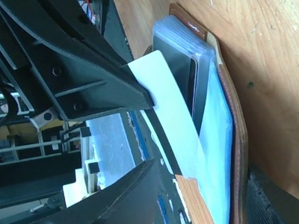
| closest between the white card @ x=170, y=108 and pixel x=22, y=180 | the white card @ x=170, y=108 |
| pixel x=267, y=198 camera range | 9 cm |
| deeper object, pixel x=34, y=193 vs pixel x=199, y=119 | pixel x=34, y=193 |
| pixel x=219, y=126 camera range | 16 cm |
| lens-to-pixel x=87, y=71 distance | 23 cm |
| pixel x=273, y=138 observed depth | 15 cm |
| pixel x=273, y=138 ↔ the white card @ x=170, y=108 distance | 8 cm |
